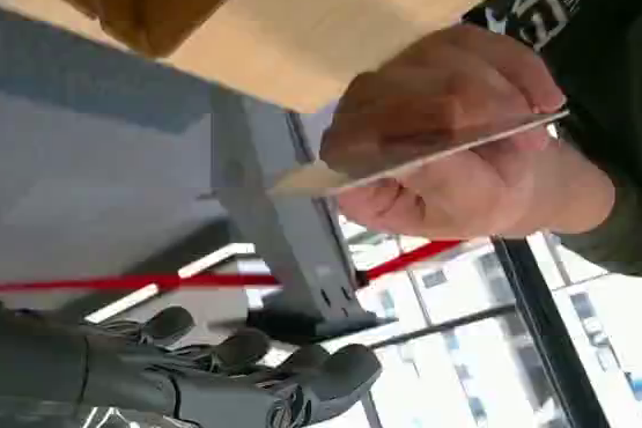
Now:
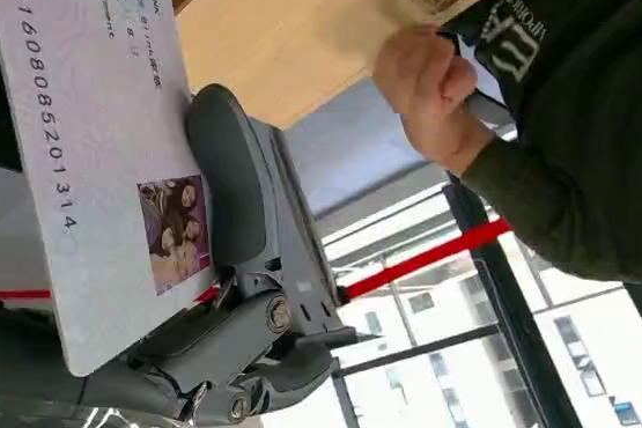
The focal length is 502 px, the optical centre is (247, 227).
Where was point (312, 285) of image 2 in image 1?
[332, 269]
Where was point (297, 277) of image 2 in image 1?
[316, 261]
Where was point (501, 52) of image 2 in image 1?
[530, 26]
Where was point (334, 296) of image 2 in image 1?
[353, 279]
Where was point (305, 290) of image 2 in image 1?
[325, 275]
